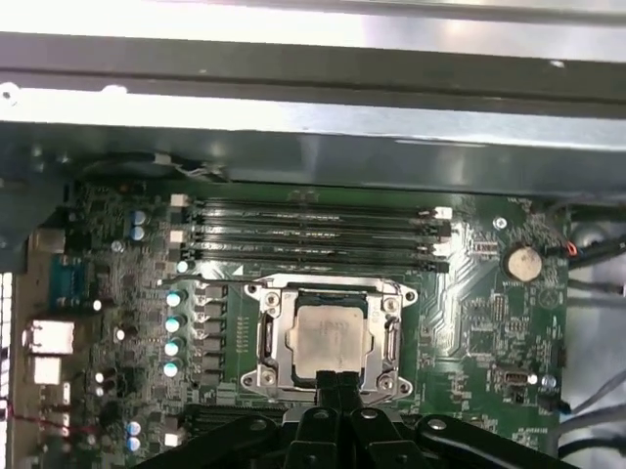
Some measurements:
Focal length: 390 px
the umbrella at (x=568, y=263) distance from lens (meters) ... Umbrella not visible
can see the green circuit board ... 1
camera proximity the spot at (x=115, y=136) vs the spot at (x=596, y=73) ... spot at (x=596, y=73)
